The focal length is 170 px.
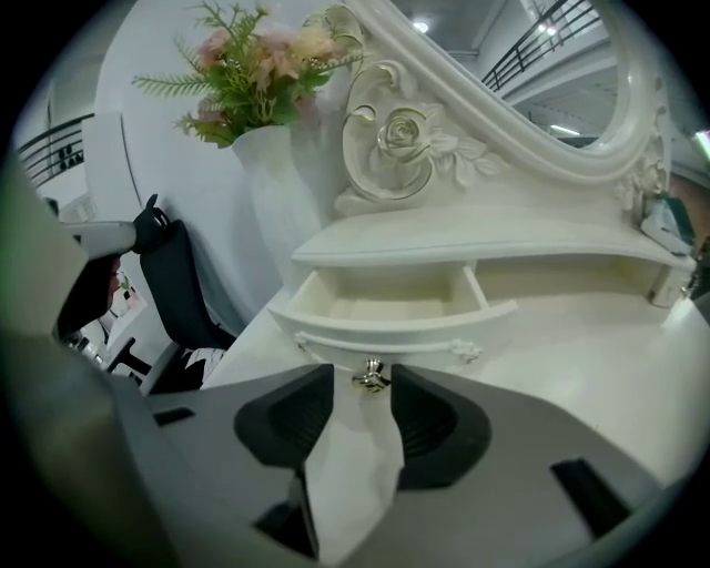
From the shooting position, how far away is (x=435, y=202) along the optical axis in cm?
20.8

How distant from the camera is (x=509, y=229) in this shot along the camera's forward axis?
122 mm

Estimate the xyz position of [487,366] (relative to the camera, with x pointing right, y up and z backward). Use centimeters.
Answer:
(12.0, -7.8, -12.4)

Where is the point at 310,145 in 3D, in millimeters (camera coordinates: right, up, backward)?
(-81, 228, -226)

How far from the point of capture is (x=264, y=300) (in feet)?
1.72

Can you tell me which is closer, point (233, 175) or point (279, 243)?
point (279, 243)

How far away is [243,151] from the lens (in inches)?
5.81

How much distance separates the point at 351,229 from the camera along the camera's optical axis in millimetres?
197

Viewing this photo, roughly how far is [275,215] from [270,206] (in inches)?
0.51

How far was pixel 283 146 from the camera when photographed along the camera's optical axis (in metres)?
0.16

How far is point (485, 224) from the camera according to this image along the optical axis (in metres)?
0.14

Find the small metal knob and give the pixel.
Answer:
(369, 375)

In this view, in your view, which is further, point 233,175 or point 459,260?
point 233,175

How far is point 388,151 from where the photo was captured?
17.4 centimetres

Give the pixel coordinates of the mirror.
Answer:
(521, 104)

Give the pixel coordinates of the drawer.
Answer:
[388, 313]

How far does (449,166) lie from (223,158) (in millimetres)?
448

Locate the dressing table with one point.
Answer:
(621, 365)

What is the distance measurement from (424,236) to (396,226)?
43mm

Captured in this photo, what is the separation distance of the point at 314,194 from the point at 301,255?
0.555ft

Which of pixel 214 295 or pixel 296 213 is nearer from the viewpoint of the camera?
pixel 296 213
